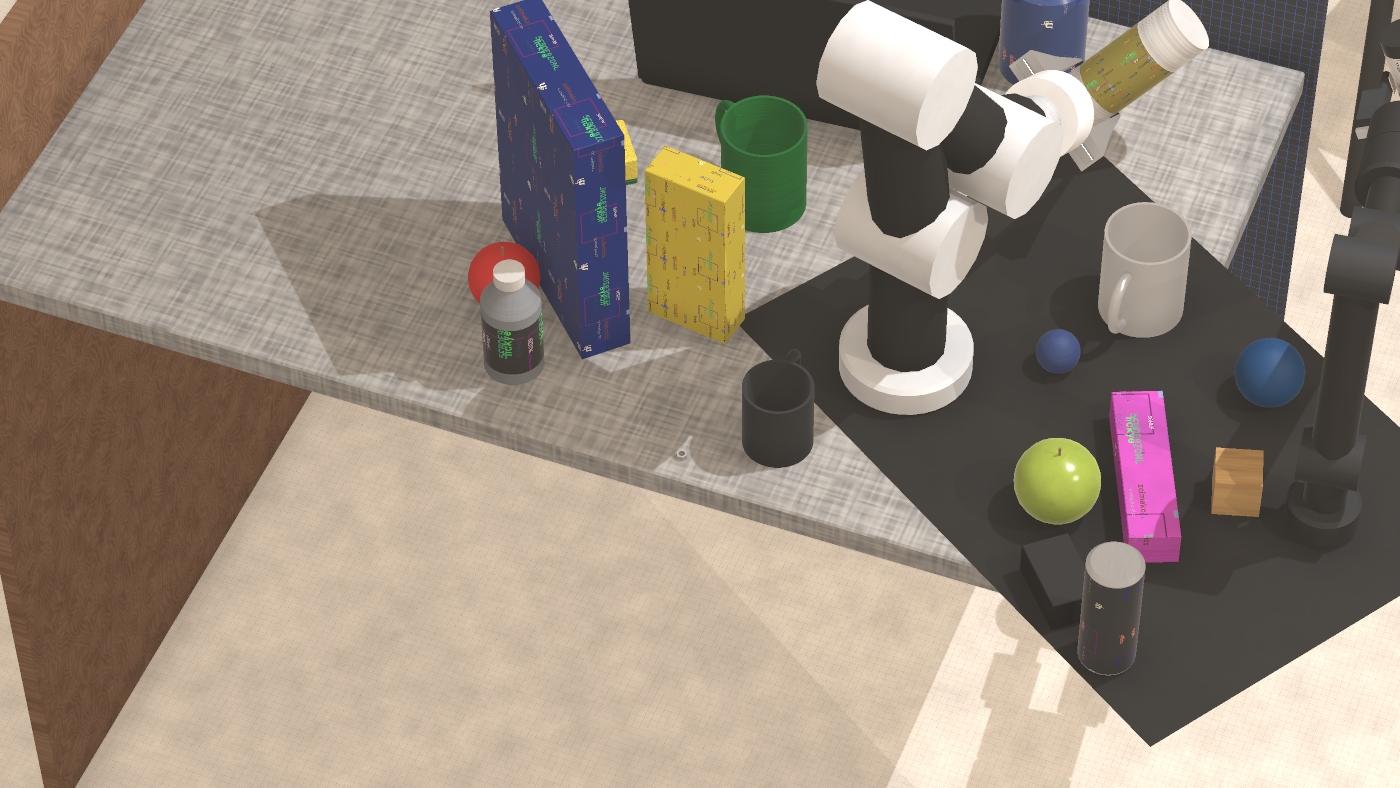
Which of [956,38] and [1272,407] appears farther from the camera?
[956,38]

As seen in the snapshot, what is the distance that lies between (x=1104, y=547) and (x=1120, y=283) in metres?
0.367

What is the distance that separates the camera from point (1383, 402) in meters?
5.291

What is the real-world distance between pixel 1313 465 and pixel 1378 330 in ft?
4.857

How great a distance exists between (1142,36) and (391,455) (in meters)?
1.396

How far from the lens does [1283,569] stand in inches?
156.61

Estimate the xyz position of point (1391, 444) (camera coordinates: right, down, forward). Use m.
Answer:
(0.655, 0.048, 4.078)

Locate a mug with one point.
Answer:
(1144,269)

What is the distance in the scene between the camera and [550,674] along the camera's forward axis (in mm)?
5022

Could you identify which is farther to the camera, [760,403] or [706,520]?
[706,520]

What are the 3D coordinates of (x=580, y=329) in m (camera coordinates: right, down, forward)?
(-0.115, -0.062, 4.126)

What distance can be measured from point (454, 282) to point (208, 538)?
0.990m

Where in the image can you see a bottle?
(1141, 58)

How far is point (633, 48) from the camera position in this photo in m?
4.443

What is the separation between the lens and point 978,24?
14.586 ft

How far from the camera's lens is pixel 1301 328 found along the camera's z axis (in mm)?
5374

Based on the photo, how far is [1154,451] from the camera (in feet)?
13.204

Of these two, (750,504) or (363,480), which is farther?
(363,480)

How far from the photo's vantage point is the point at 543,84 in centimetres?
400.0
